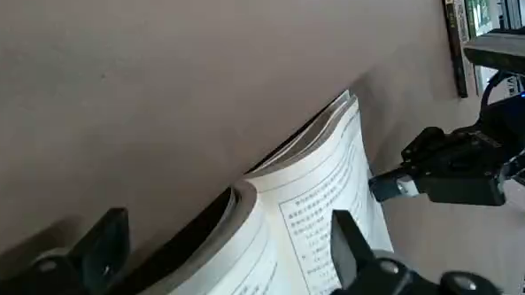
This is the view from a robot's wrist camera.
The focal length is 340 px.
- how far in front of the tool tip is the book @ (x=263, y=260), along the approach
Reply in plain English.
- Looks like 1.2 inches.
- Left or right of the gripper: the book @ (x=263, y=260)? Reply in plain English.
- Hmm, right.
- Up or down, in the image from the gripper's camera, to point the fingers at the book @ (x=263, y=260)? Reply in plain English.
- The gripper should go down.
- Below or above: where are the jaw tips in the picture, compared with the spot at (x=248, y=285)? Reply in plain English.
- In the picture, the jaw tips are above the spot at (x=248, y=285).
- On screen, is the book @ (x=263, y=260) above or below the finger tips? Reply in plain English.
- In the frame, the book @ (x=263, y=260) is below the finger tips.
